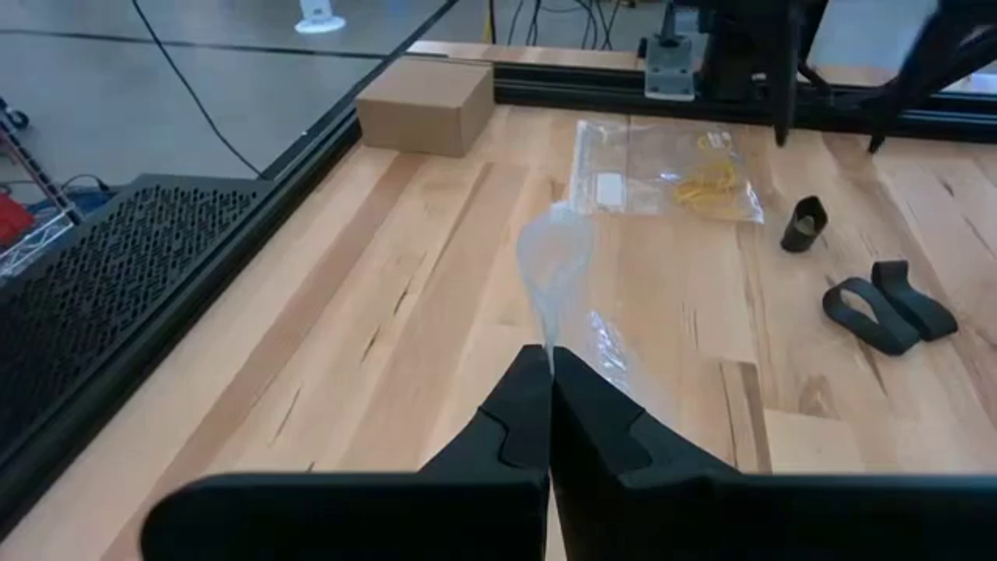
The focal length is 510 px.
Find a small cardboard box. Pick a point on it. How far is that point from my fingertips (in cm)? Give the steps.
Where the fingertips would meet: at (549, 373), depth ≈ 11.0 cm
Small cardboard box: at (427, 102), depth ≈ 46.1 cm
Ahead = object depth − fingertip depth = 46.1 − 11.0 = 35.1 cm
Right of the fingertips ≈ -7.9 cm
Down from the fingertips ≈ -18.7 cm
Straight-line distance = √(ahead² + right² + down²) = √(35.1² + (-7.9)² + (-18.7)²) = 40.5 cm
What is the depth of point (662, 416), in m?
0.279
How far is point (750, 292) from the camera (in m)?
0.348
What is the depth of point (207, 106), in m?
2.365
